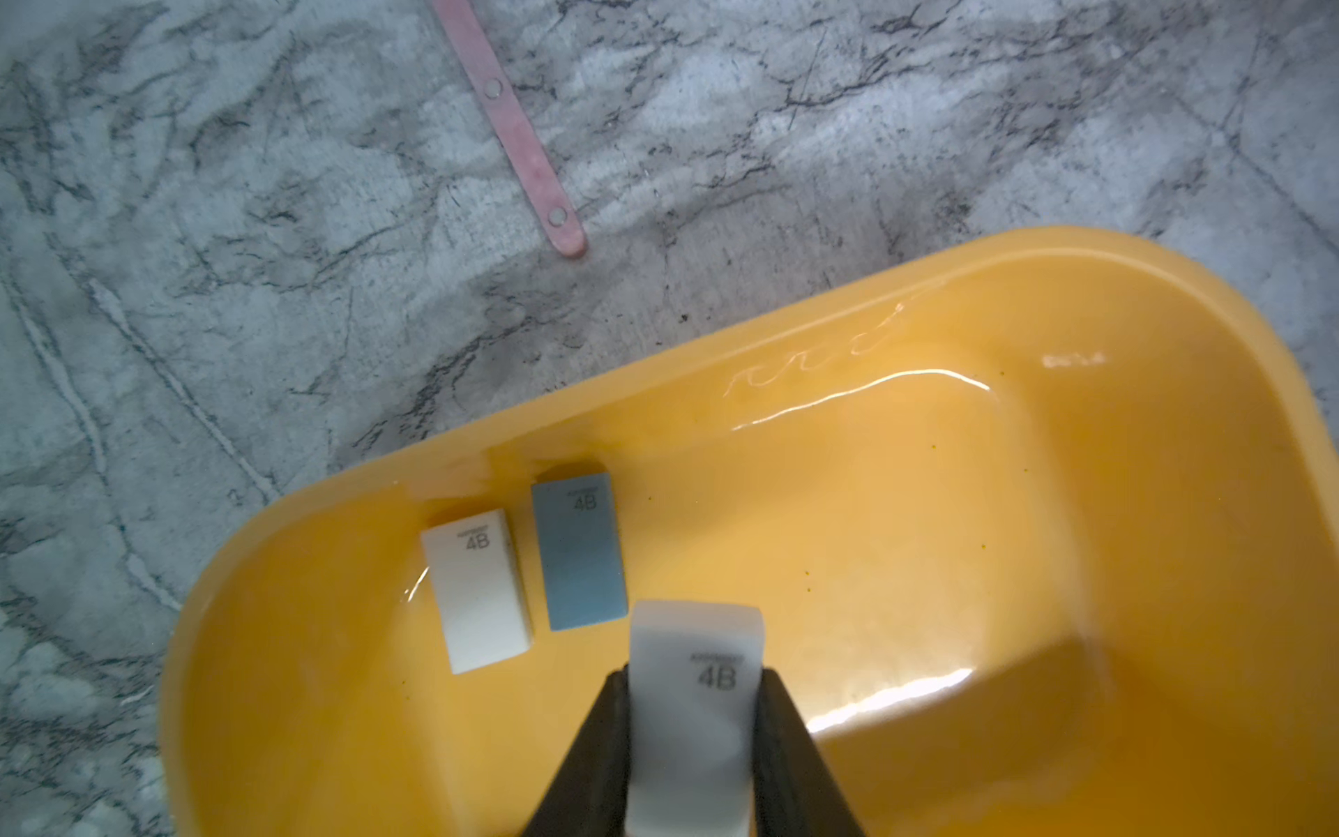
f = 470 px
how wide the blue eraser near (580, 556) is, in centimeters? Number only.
2.5
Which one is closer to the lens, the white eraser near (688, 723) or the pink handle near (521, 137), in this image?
white eraser
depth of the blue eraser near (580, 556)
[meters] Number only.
0.146
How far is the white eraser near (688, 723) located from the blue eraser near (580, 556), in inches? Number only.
3.0
